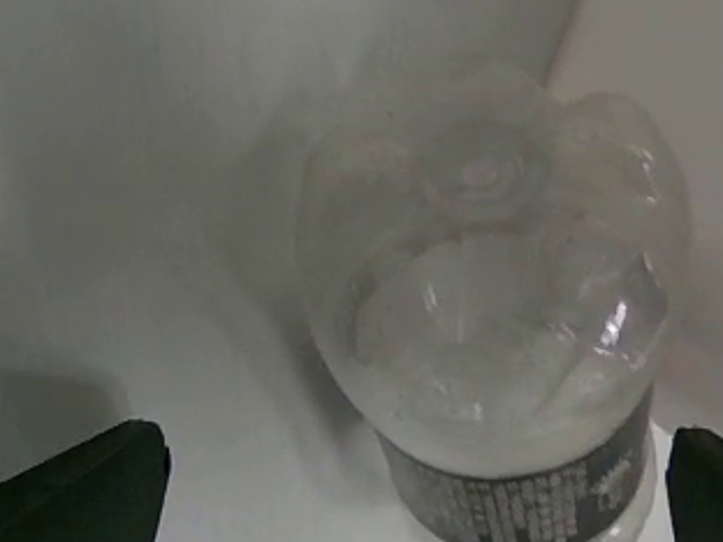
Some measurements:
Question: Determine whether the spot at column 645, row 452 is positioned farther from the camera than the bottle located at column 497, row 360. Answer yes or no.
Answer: Yes

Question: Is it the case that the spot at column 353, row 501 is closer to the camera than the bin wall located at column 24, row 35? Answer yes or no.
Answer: No

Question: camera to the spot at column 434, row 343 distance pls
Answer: I'd say 13.1 cm.

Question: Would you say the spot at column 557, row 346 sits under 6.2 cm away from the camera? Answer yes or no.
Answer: No

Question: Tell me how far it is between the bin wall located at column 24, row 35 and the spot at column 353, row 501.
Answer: It comes to 13.8 cm.

